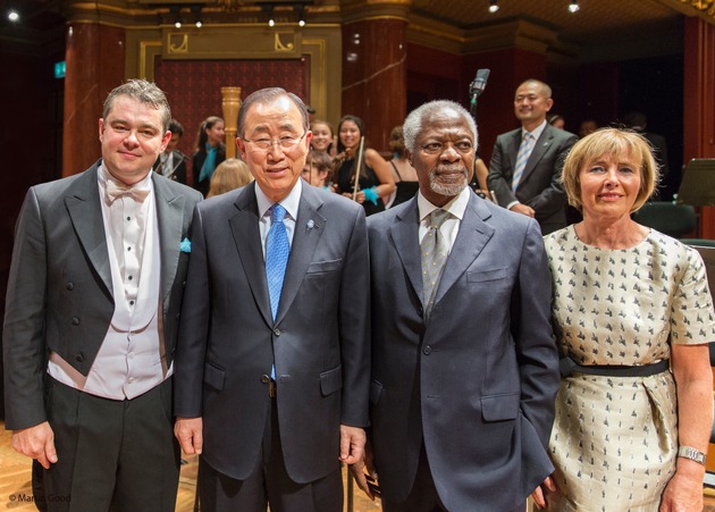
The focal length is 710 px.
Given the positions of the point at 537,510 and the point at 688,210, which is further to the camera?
the point at 688,210

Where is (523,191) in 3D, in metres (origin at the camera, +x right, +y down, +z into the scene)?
(0.98, -0.38, 4.19)

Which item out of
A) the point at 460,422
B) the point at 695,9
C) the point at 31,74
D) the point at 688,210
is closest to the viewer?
the point at 460,422

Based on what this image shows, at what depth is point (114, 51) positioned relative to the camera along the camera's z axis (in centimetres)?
761

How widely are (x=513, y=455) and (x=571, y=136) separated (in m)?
2.87

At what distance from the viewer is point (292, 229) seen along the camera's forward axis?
5.76ft

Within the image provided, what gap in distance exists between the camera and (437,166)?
1724 mm

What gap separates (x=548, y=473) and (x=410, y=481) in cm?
33

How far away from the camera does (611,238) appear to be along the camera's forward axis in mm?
1795

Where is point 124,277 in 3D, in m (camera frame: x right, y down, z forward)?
(-0.59, 0.05, 1.80)

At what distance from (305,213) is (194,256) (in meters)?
0.29

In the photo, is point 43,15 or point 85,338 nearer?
point 85,338

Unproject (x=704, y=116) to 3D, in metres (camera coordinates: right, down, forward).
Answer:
(3.93, -1.58, 8.02)

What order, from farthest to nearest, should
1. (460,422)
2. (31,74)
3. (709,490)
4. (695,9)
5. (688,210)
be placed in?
1. (31,74)
2. (695,9)
3. (688,210)
4. (709,490)
5. (460,422)

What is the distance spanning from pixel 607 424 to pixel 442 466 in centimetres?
43

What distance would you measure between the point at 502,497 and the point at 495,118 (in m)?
8.12

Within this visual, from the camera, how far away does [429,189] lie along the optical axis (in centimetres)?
174

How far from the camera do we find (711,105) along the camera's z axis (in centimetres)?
805

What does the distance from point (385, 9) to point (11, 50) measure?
542 cm

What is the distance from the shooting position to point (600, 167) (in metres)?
1.79

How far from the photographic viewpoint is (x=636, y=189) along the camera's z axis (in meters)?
1.76

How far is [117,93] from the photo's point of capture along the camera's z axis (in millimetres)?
1795
